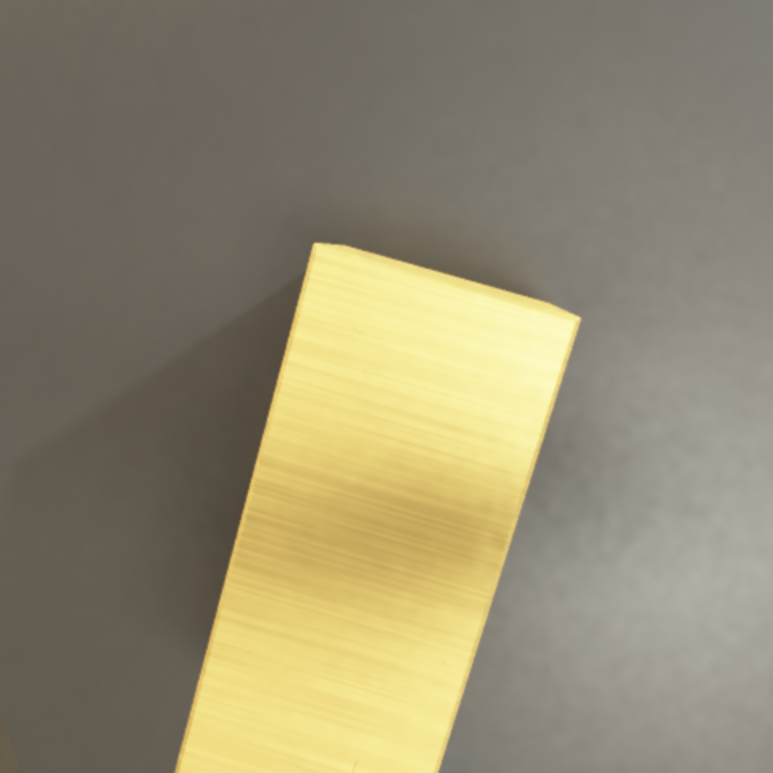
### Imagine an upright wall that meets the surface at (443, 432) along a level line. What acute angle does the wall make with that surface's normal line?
Roughly 0 degrees.

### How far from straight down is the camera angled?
Roughly 9 degrees.

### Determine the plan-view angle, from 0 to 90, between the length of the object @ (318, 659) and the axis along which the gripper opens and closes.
Roughly 74 degrees.

